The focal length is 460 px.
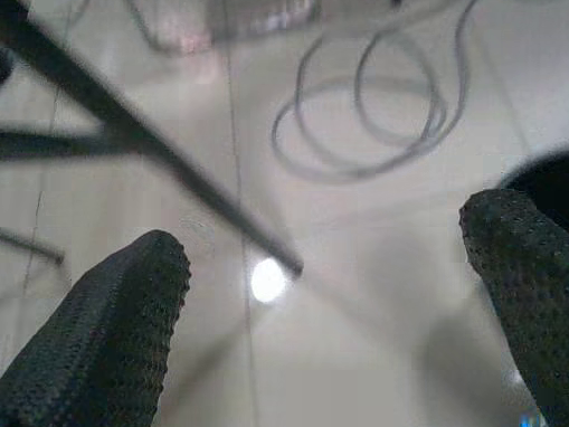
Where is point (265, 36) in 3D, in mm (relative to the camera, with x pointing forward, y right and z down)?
(1108, -47, -432)

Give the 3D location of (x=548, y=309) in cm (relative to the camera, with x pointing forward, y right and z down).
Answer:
(7.0, 4.1, 1.5)

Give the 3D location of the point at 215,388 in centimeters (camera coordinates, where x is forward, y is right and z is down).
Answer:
(83.2, -12.6, 31.7)

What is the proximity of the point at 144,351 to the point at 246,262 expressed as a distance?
2.713 feet

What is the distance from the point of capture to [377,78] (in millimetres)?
962

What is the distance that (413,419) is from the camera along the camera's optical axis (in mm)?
712

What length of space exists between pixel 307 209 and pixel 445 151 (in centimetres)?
28.4

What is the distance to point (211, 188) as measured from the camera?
0.54m

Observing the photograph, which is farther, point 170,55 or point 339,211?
point 170,55

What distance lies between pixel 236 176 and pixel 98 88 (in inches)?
24.52

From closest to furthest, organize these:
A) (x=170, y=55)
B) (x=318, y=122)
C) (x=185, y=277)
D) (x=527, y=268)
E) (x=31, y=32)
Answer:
(x=527, y=268) → (x=185, y=277) → (x=31, y=32) → (x=318, y=122) → (x=170, y=55)

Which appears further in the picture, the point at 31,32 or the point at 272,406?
the point at 272,406

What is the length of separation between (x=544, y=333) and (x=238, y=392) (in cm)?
81.2

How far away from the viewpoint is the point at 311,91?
3.291 feet

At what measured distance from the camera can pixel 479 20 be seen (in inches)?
36.91

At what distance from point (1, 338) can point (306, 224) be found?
0.72 metres

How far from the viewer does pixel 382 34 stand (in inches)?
39.33

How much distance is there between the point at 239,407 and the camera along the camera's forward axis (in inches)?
31.73

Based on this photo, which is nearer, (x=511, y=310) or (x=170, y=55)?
(x=511, y=310)

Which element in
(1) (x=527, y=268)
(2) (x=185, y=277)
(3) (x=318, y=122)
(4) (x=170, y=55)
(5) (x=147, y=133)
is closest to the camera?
(1) (x=527, y=268)

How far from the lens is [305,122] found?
0.98 meters

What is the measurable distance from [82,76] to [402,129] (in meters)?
0.68

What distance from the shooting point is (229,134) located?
1.03m
